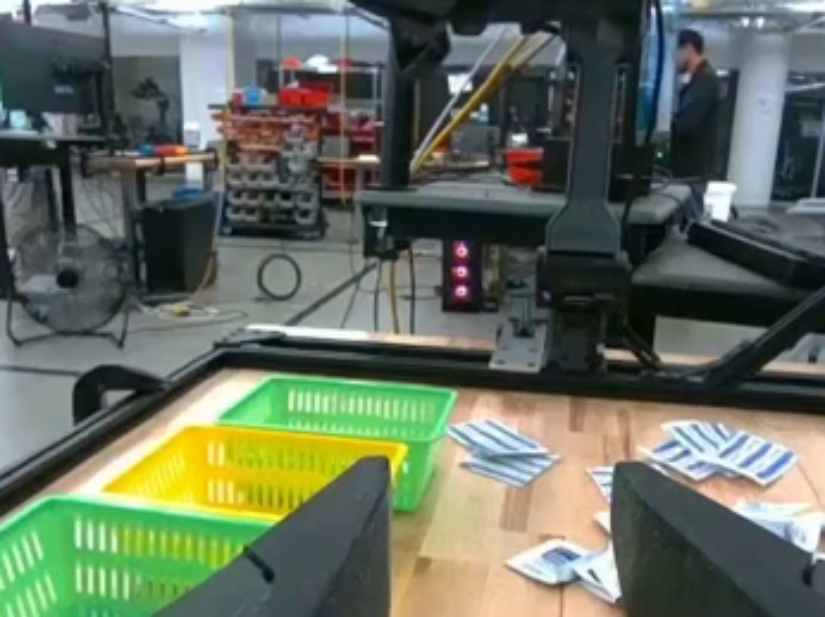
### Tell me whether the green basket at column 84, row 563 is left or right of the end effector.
left

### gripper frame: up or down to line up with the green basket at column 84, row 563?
down

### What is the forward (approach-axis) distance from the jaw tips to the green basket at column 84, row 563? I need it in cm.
22.6

